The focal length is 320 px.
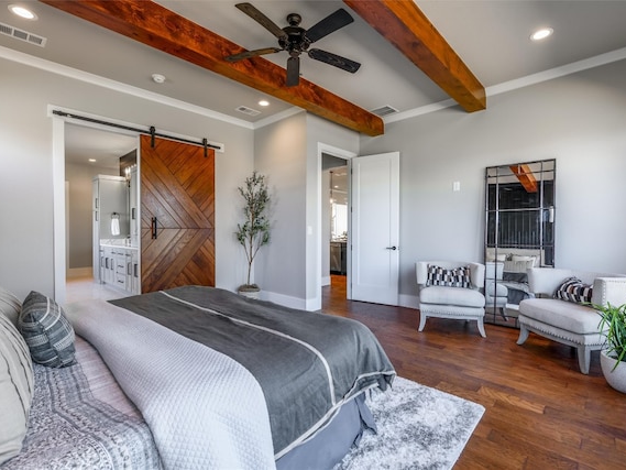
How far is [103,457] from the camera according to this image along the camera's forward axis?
0.84 metres

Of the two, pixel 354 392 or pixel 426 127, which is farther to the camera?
pixel 426 127

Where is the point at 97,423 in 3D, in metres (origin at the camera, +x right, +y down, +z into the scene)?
(-0.62, 0.54, 0.95)

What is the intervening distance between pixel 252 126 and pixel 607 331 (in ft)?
16.4

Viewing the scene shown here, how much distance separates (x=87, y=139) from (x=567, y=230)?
23.7 feet

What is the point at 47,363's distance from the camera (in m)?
1.31

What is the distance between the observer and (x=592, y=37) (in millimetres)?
2839

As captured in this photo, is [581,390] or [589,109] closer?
[581,390]

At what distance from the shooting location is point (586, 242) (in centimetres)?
328

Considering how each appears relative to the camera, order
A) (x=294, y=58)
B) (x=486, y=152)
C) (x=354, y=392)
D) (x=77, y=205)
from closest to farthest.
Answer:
1. (x=354, y=392)
2. (x=294, y=58)
3. (x=486, y=152)
4. (x=77, y=205)

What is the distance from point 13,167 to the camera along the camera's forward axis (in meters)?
3.23

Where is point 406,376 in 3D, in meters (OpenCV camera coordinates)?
(0.73, 1.10, 2.45)

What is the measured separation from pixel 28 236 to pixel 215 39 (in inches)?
105

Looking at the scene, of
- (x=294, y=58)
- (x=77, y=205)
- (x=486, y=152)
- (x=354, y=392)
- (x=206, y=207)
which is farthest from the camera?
(x=77, y=205)

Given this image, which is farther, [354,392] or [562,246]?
[562,246]

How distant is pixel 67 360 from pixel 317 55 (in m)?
2.61

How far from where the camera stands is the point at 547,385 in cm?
228

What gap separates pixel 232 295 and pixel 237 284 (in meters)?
2.75

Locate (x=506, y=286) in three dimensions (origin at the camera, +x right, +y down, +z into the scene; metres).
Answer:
(2.34, 0.62, 3.77)

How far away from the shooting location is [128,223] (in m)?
7.34

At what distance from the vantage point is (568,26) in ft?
8.82

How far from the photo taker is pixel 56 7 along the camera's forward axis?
2.22 metres

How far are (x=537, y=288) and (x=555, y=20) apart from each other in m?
2.41
